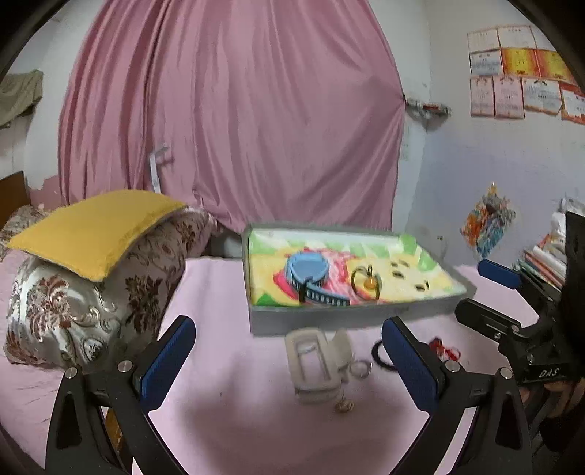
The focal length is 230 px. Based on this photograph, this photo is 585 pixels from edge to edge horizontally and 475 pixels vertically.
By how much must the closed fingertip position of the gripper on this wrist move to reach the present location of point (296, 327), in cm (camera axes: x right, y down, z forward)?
(0.7, 3.5, 7.8)

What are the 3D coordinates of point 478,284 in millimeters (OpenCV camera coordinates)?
(406, 65, 352)

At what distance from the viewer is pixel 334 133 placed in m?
1.16

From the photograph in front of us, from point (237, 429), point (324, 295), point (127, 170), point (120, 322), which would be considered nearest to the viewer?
point (237, 429)

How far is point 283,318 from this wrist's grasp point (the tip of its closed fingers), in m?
0.07

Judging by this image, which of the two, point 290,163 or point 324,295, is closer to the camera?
point 324,295

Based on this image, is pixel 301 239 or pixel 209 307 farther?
pixel 301 239

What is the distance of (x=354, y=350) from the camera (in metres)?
0.20

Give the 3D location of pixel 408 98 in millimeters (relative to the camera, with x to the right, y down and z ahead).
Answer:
(793, -1041, 1071)

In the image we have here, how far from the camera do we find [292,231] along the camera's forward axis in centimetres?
42.7

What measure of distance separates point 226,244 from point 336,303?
128.8cm

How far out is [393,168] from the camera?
50.76 inches

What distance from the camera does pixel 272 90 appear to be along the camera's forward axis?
102.0 centimetres

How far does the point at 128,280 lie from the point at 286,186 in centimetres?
106.0

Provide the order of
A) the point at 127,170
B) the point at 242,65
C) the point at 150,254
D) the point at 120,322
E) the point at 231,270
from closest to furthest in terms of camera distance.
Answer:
1. the point at 231,270
2. the point at 120,322
3. the point at 150,254
4. the point at 242,65
5. the point at 127,170

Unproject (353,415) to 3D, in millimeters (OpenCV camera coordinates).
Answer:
(51, 127, 139)

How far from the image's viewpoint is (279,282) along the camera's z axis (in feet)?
0.96

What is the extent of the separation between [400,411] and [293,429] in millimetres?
93

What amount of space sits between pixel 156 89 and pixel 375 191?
60.56 inches

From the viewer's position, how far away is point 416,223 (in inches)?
55.87

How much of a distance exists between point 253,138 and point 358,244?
1.02m

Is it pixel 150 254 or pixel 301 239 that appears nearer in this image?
pixel 301 239

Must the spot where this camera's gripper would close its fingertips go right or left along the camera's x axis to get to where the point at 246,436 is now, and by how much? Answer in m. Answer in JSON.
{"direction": "left", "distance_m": 0.029}

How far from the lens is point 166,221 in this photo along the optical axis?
2.355 ft

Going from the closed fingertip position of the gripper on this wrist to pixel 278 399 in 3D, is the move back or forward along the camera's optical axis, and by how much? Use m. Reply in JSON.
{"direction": "forward", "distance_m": 0.019}

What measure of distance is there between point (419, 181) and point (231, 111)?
4.344 ft

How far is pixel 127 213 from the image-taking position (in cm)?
47.0
